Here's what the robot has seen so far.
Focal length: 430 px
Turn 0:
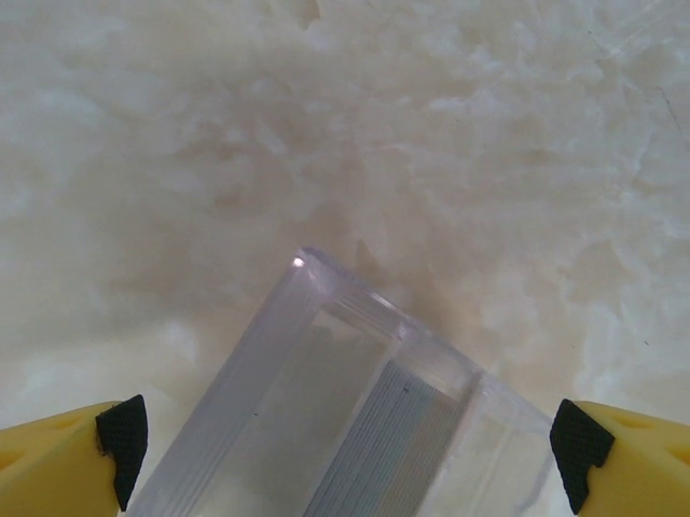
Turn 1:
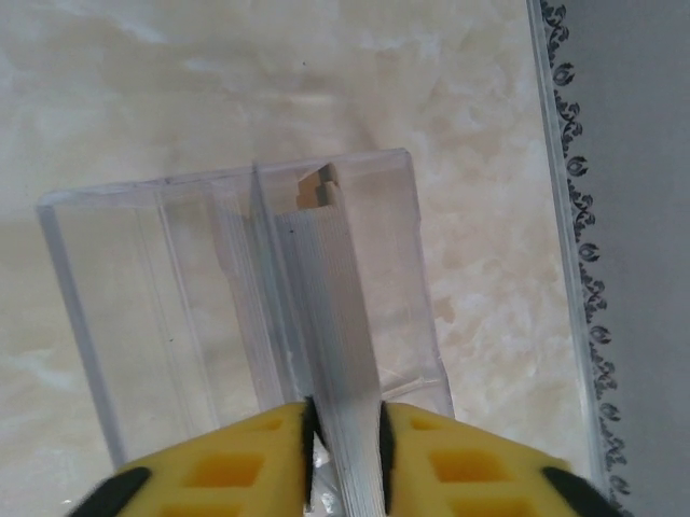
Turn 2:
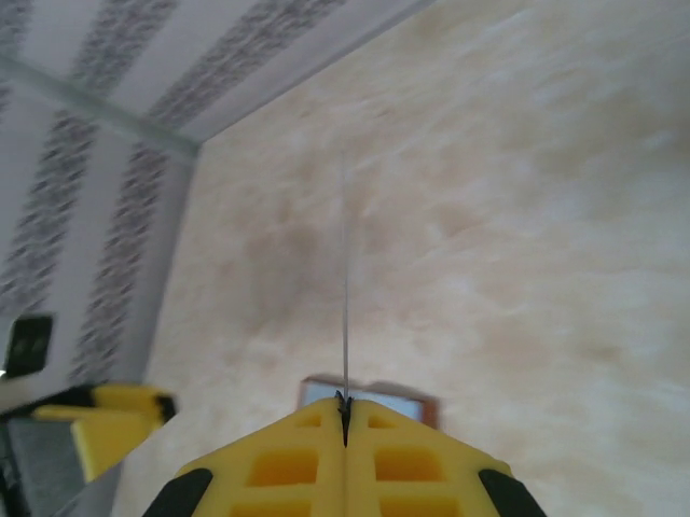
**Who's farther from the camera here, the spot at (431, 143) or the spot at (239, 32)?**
spot at (239, 32)

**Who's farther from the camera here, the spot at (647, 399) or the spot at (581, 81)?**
spot at (581, 81)

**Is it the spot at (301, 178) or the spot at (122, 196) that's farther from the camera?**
spot at (122, 196)

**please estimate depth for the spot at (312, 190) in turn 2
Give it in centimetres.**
50.8

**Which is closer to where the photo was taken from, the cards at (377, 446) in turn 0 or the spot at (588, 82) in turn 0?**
cards at (377, 446) in turn 0

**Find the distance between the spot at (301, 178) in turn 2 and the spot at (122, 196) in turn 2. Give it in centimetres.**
46.1

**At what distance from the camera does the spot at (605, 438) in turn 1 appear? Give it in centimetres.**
29.2

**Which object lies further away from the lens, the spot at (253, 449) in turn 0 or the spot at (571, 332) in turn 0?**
spot at (571, 332) in turn 0

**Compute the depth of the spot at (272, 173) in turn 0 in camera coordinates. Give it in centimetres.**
16.7

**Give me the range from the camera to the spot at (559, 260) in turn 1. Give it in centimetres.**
22.8

